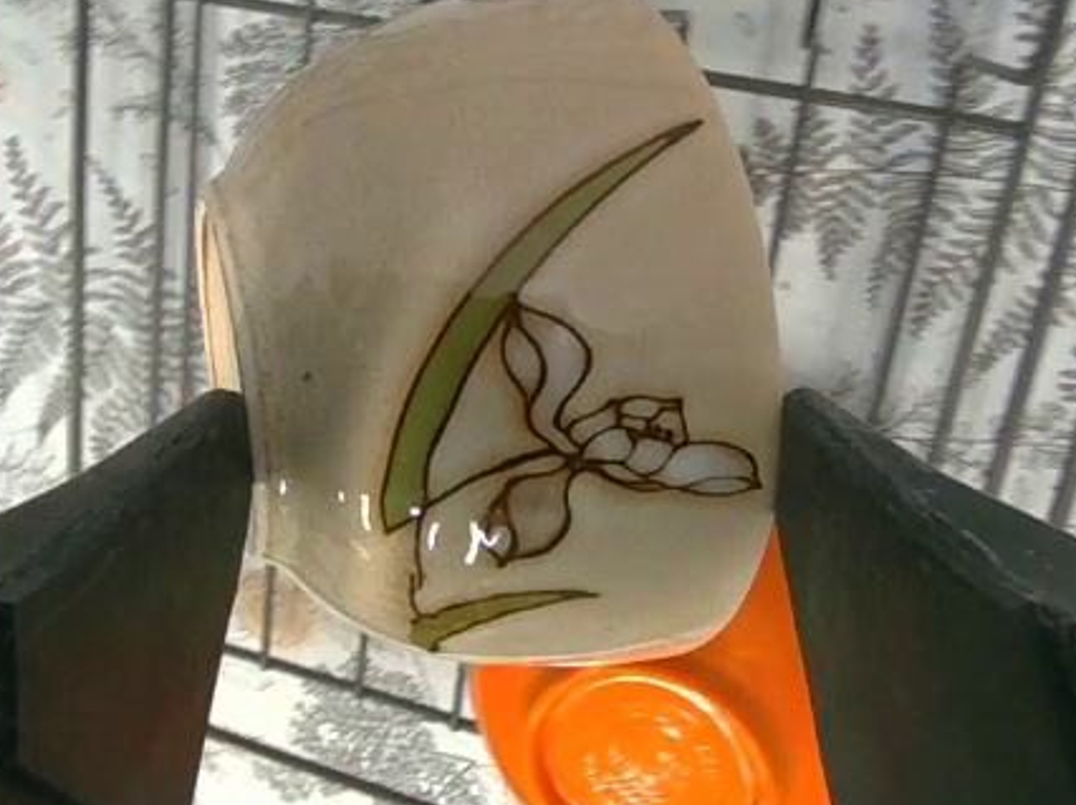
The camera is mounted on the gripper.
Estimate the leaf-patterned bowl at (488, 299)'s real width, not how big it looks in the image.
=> 7.5 centimeters
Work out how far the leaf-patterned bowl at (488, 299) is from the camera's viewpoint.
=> 13.4 centimeters
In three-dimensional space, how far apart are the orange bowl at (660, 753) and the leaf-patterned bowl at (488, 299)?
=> 13.9 centimeters
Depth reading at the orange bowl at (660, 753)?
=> 22.8 centimeters
